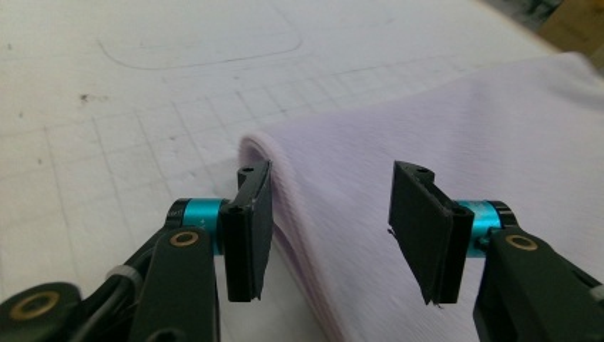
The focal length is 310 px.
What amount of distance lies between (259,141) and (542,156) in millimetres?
214

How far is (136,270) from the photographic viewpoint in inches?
2.58

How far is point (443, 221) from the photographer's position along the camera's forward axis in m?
0.072

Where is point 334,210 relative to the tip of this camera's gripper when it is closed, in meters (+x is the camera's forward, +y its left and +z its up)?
(0.019, -0.004, -0.009)

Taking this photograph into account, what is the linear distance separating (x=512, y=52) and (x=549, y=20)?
2.589 meters

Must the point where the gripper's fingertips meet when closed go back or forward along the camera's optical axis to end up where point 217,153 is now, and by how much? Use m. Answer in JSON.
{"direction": "forward", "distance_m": 0.046}

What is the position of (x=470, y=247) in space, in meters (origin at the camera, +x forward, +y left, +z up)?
(0.077, -0.042, -0.019)

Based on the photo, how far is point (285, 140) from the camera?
154mm

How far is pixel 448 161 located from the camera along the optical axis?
19.3cm

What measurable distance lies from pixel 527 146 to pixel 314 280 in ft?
0.691

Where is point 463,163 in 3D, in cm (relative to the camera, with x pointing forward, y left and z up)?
(19.6, -10.3, 0.5)

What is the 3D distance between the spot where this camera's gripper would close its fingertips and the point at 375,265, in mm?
37

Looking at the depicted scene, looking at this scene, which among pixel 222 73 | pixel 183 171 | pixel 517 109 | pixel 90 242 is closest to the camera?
pixel 90 242

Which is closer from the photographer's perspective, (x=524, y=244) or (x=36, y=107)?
(x=524, y=244)

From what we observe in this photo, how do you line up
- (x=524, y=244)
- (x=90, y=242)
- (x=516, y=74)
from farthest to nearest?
(x=516, y=74)
(x=90, y=242)
(x=524, y=244)

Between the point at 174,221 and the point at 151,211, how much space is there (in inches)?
2.54

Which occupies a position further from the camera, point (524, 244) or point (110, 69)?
point (110, 69)

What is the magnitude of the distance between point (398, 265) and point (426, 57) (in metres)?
0.230

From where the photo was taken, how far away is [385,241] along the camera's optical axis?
134 millimetres

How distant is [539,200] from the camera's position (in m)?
0.198

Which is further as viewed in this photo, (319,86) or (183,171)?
(319,86)

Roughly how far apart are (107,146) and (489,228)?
158 millimetres

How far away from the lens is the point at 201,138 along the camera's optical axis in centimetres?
16.3

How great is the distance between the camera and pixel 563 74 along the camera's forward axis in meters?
0.298

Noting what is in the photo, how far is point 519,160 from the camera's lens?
21.3 centimetres

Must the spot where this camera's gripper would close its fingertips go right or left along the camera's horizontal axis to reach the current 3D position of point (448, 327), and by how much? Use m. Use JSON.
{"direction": "right", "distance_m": 0.045}

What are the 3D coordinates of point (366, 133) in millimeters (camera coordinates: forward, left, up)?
(180, -37, 22)
